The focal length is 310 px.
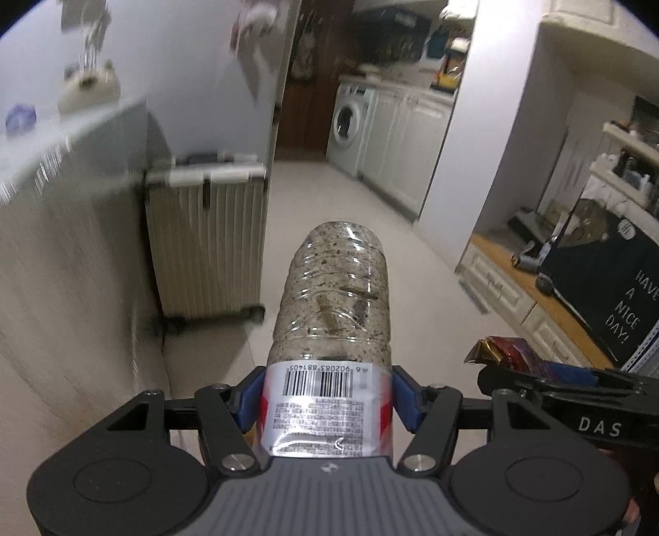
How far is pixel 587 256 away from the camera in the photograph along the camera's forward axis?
0.97 meters

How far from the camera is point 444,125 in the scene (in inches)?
59.12

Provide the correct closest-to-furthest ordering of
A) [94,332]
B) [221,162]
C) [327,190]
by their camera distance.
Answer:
[94,332], [221,162], [327,190]

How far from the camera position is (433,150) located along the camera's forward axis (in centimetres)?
163.1

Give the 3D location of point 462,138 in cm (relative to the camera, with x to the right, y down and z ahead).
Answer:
(72.8, -88.4, 139.6)

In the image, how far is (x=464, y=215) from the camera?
1506mm

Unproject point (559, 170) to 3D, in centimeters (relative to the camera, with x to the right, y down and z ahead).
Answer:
(133.8, -75.7, 129.0)

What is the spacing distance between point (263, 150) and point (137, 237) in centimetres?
50.7

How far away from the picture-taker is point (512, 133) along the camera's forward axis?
1109 mm

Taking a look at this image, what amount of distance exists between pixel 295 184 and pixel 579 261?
1.96 metres

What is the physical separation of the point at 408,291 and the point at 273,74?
1.08 metres

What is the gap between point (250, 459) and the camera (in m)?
0.06

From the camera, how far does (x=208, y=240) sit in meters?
0.81

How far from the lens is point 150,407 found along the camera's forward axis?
0.08 m

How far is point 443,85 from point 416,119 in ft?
1.03

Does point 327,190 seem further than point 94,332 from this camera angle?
Yes

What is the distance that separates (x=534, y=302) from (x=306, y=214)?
1.37 m

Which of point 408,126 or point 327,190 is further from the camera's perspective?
point 327,190

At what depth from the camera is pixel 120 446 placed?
57 millimetres

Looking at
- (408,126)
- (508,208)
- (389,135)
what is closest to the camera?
(508,208)

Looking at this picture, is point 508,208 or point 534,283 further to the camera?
point 508,208

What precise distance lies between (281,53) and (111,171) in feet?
2.20

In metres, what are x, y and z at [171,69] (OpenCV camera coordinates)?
(-0.456, -0.670, 0.615)
